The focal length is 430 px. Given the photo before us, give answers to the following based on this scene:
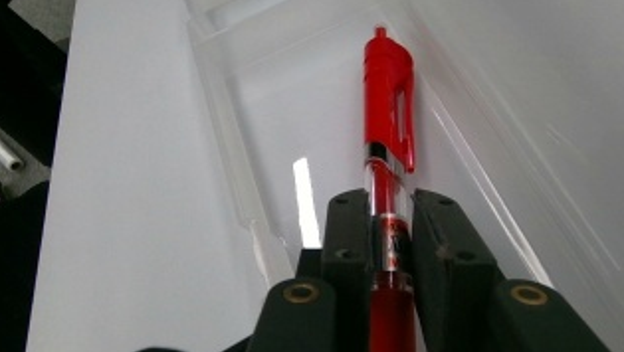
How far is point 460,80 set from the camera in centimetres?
14.1

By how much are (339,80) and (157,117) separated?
2.88 inches

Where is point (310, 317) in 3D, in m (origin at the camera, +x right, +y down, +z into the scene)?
(0.000, 0.020, 0.060)

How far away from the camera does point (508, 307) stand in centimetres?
6.0

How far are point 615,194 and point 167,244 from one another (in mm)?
136

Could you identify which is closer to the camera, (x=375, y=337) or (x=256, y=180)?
(x=375, y=337)

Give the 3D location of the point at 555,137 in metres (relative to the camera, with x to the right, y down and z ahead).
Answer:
(0.072, -0.012, 0.122)

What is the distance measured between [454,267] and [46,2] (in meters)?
1.972

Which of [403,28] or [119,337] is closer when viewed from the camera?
[119,337]

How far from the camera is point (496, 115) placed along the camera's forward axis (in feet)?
0.431

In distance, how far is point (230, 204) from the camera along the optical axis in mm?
145

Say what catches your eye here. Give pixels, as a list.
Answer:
- clear box (224, 105)

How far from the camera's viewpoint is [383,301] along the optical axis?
0.268 feet

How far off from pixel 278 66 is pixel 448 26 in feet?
0.211

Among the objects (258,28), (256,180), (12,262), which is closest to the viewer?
(256,180)

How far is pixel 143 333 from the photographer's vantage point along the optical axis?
0.438 ft

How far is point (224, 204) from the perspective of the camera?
14.6 centimetres

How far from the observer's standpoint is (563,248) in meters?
0.108
